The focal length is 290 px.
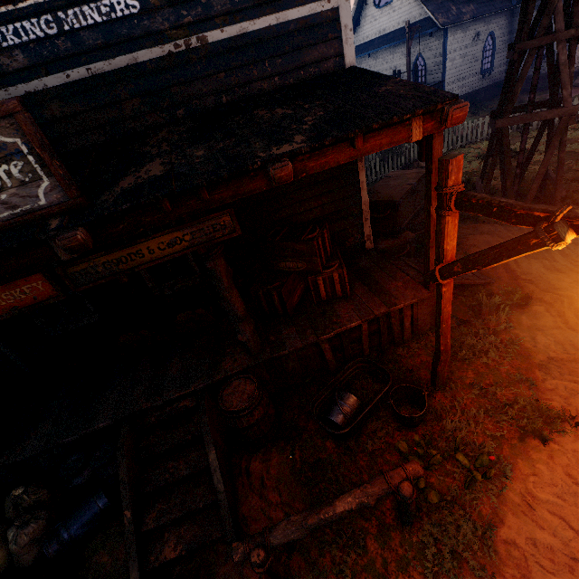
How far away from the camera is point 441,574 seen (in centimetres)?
289

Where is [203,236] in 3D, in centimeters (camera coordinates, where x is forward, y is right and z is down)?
(327, -97, -60)

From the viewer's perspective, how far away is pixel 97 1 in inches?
138

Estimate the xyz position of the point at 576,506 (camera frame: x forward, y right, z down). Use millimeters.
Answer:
(3061, 3037, 2291)

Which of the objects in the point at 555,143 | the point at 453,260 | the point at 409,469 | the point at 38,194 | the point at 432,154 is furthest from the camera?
the point at 555,143

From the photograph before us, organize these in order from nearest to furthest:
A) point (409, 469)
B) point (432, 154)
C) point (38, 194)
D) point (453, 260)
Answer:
point (38, 194) → point (409, 469) → point (453, 260) → point (432, 154)

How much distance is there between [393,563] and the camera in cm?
304

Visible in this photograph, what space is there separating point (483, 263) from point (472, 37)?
24.6 m

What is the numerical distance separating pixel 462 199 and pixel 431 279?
95 centimetres

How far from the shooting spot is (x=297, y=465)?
13.3ft

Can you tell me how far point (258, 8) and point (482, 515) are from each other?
22.4 ft

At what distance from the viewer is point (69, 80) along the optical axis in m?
3.75

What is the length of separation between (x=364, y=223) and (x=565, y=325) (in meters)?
3.81

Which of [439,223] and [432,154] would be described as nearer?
[439,223]

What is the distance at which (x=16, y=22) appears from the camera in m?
3.41

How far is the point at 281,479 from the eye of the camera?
3.97 m

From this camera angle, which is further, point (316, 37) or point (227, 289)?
point (316, 37)

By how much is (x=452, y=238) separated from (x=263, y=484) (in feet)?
12.9

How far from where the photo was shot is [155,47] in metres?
3.82

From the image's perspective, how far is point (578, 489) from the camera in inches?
124

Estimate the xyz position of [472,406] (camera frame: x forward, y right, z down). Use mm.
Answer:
(4121, 2608, 1668)

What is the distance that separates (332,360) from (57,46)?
5.73 metres
